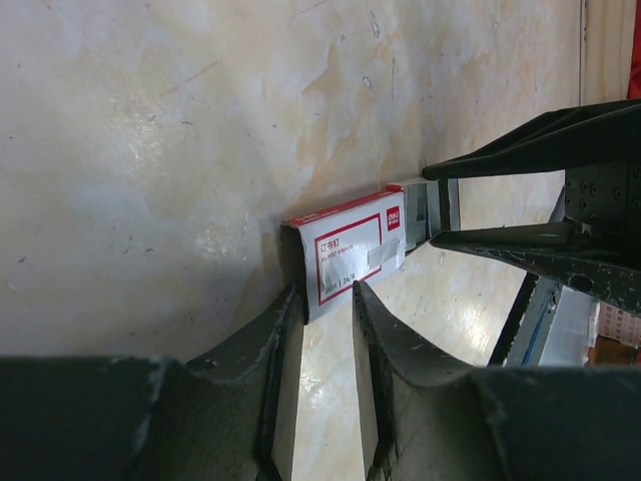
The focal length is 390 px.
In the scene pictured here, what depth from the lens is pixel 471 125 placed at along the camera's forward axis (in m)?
0.27

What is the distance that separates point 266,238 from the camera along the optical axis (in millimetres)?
140

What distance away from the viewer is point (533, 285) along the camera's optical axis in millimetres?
467

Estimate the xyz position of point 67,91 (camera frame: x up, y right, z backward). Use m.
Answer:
(0.034, -0.059, -0.089)

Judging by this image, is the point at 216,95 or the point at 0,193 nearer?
the point at 0,193

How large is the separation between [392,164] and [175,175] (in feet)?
0.38

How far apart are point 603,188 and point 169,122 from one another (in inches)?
7.73

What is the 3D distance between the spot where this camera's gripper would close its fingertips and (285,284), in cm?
1.6

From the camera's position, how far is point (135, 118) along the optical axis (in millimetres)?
101

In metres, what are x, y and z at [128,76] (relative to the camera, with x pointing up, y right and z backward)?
(0.042, -0.050, -0.098)

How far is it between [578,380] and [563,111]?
21.1cm

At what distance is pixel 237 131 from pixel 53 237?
0.06 m

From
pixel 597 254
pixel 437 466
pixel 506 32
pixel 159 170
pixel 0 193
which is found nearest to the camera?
pixel 437 466

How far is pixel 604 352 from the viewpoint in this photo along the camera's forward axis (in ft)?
3.08

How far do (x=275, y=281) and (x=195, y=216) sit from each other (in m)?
0.04

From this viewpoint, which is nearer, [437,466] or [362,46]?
[437,466]

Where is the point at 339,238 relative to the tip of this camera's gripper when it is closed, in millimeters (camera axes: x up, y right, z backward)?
(20, 4, -1)

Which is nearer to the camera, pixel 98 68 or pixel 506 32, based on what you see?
pixel 98 68

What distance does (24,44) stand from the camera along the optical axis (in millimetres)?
82

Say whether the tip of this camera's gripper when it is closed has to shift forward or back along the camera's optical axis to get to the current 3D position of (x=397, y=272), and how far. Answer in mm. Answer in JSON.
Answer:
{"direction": "forward", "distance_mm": 64}

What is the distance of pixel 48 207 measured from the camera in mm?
89

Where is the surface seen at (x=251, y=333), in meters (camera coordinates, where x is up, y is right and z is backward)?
(-0.022, -0.018, -0.094)

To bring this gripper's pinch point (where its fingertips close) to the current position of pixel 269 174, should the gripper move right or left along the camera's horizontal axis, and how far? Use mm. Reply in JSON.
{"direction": "left", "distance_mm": 20}

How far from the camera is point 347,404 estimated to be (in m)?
0.19

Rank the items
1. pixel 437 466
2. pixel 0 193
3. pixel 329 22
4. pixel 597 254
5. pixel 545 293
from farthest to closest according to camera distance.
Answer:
pixel 545 293 > pixel 597 254 > pixel 329 22 > pixel 0 193 > pixel 437 466

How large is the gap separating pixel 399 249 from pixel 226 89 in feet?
0.35

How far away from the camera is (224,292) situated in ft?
0.42
